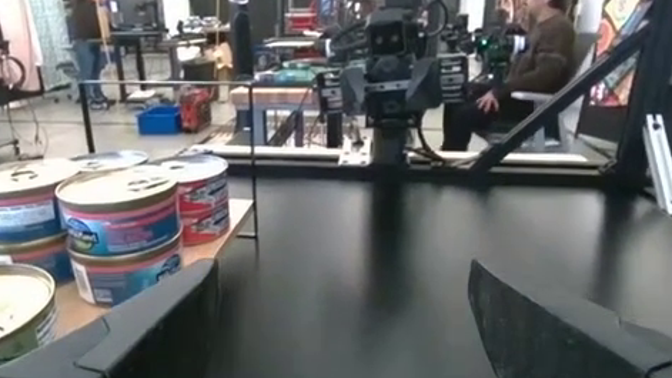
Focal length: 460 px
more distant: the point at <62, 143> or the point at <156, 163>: the point at <62, 143>
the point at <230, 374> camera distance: 322 millimetres
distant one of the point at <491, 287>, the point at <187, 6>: the point at <187, 6>
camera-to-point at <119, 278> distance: 319 millimetres
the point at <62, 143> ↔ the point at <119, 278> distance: 3723 millimetres
